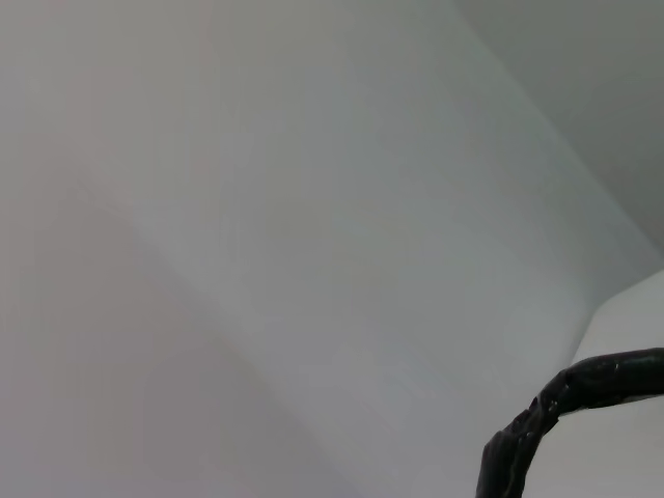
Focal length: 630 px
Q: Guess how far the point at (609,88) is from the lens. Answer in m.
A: 0.755
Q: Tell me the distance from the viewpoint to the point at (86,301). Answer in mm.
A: 405
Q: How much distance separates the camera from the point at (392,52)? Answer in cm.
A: 71.4
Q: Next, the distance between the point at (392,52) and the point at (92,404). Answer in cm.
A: 50.6
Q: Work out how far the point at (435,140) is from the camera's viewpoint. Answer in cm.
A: 68.9
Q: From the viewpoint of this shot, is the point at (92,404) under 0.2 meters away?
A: No
